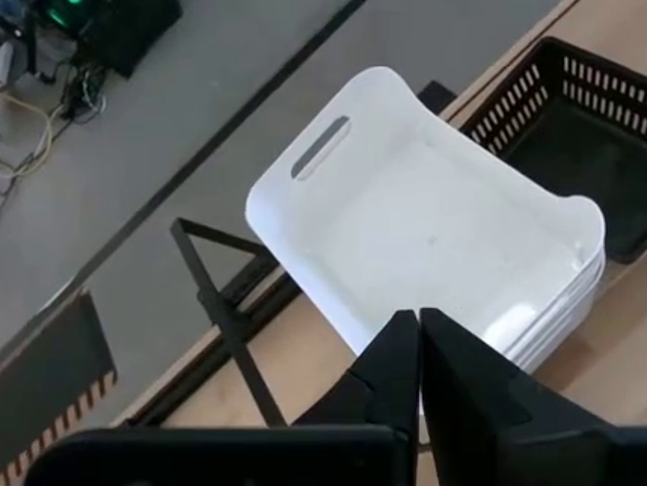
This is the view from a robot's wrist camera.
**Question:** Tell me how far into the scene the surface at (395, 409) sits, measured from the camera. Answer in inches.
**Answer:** 2.4 inches.

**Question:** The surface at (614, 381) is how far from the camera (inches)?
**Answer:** 13.2 inches.

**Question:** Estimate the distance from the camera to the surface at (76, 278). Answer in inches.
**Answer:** 86.4 inches.

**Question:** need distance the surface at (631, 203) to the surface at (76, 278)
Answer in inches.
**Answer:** 89.2 inches.

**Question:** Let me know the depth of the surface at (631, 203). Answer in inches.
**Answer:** 13.2 inches.

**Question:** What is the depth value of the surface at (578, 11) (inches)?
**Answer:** 16.4 inches.

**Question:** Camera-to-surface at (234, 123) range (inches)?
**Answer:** 79.8 inches.

